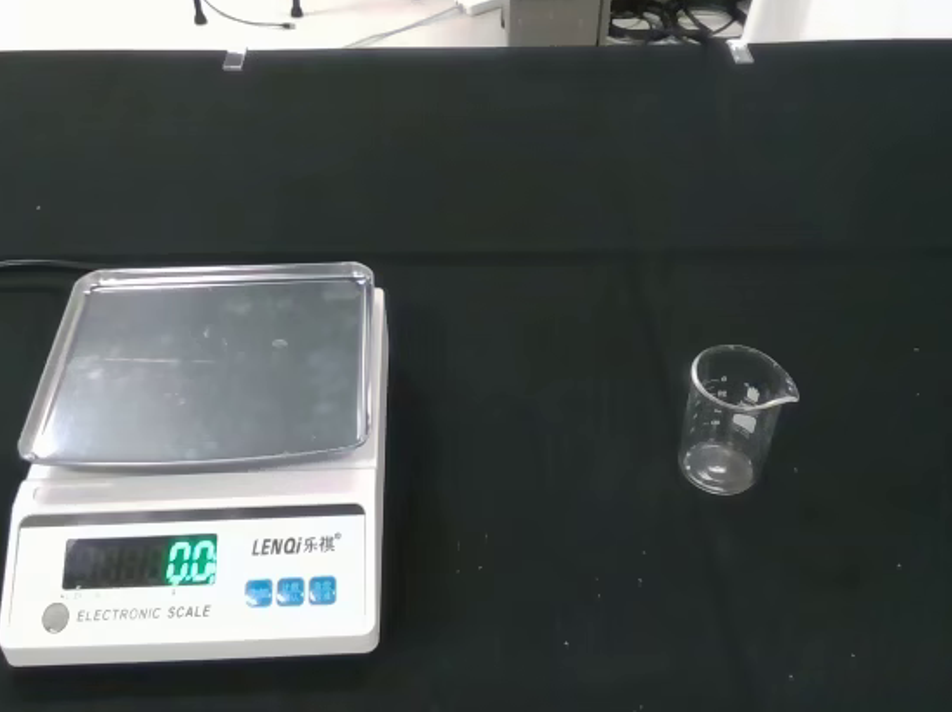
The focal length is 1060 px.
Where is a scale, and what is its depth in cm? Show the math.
Position in the image: (198, 504)
Opposite edges: (30, 469), (383, 459)
Size in the image = sqrt((383 - 30)^2 + (469 - 459)^2) = 353 px
Actual size: about 18.8 cm
Distance = focal length * actual size / size in the image = 1060 * 18.8 / 353 = 56.5 cm
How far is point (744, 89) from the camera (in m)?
1.01
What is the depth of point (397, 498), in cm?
63.0
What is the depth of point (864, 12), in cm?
142.0
